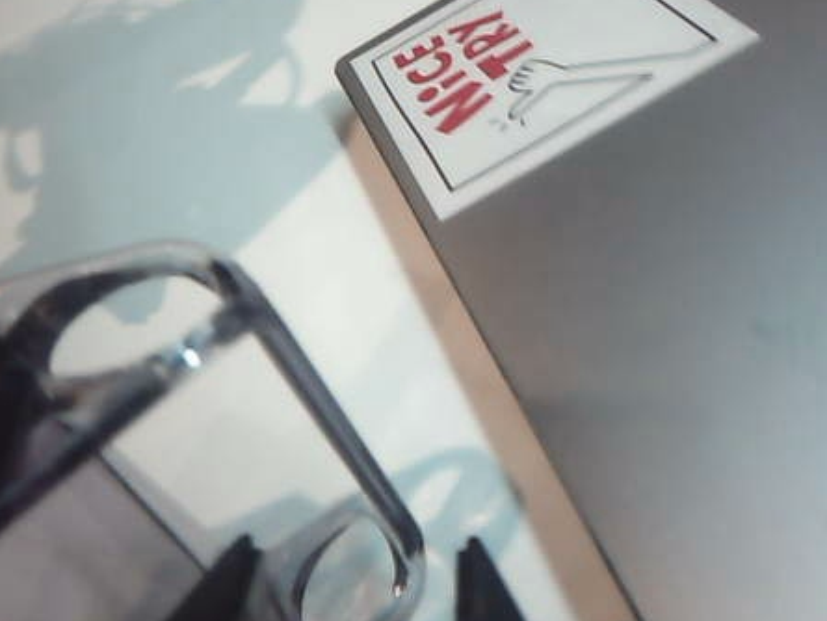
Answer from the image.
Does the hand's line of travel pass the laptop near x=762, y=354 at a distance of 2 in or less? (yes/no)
No.

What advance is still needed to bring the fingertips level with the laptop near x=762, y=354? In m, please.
Roughly 0.06 m.

